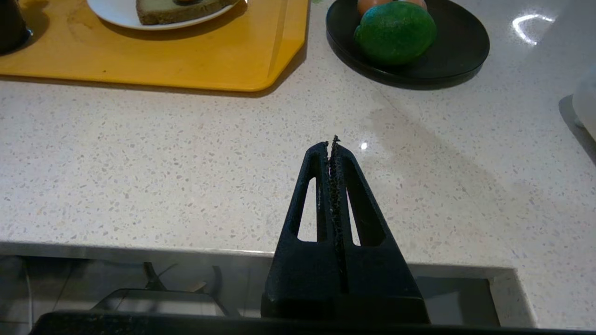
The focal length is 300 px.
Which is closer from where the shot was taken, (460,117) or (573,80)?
(460,117)

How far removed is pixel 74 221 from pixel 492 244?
1.088 feet

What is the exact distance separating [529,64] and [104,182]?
0.49 metres

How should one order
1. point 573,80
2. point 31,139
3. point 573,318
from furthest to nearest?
point 573,80 > point 31,139 > point 573,318

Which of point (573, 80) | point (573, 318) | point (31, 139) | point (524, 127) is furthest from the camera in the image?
point (573, 80)

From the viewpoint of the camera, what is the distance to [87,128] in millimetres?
289

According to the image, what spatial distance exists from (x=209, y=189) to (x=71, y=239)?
0.11 m

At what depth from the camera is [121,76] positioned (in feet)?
1.05

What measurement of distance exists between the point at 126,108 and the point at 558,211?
16.25 inches

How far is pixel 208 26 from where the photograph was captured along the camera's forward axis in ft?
1.27

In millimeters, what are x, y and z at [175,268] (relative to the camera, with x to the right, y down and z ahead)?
(-99, 80, 243)

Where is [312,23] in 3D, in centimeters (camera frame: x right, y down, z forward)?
(1.8, -19.5, 40.4)

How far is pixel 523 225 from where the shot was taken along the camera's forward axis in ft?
0.82

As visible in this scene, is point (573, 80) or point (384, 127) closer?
point (384, 127)

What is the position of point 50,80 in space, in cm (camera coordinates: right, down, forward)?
(-26.7, -9.6, 32.3)

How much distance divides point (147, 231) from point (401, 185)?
0.698ft

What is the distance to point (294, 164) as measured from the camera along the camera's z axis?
27.5cm

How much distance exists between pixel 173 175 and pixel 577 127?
409mm

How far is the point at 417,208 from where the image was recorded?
0.26 metres

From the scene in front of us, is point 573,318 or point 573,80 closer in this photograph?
point 573,318

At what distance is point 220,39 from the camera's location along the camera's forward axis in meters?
0.37

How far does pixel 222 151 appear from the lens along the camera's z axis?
279 mm

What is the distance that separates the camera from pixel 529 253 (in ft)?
0.78
